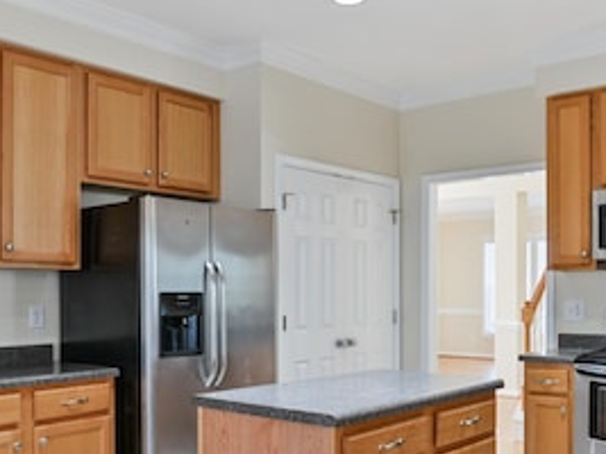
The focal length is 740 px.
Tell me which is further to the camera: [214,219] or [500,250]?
[500,250]

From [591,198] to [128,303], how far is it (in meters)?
2.59

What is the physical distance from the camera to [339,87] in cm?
492

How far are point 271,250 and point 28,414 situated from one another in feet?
4.92

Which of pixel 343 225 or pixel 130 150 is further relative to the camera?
pixel 343 225

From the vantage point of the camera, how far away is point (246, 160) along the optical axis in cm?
436

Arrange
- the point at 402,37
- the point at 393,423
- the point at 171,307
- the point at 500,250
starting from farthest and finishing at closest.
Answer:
the point at 500,250 → the point at 402,37 → the point at 171,307 → the point at 393,423

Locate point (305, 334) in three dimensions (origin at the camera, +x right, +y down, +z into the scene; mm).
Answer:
(20, 673, 4542)

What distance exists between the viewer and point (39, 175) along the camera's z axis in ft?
11.9

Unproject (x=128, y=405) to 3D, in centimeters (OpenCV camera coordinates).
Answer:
(-83, 86, 353)

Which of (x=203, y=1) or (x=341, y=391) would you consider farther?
(x=203, y=1)

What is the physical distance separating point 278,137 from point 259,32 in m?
0.59

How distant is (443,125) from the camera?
5231 mm

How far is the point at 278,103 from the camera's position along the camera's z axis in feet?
14.6

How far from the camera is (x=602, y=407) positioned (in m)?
3.70

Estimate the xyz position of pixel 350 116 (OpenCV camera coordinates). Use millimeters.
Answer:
(327, -722, 5019)

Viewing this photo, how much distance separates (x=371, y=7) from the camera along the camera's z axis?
385cm

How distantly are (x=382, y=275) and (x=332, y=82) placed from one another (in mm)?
1364

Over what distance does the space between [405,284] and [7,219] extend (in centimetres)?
281

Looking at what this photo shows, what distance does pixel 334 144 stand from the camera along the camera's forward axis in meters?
4.86

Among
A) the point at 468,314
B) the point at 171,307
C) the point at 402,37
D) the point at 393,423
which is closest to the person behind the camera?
the point at 393,423

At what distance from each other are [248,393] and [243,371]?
4.60 feet

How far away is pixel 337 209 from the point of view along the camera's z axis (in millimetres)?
4851
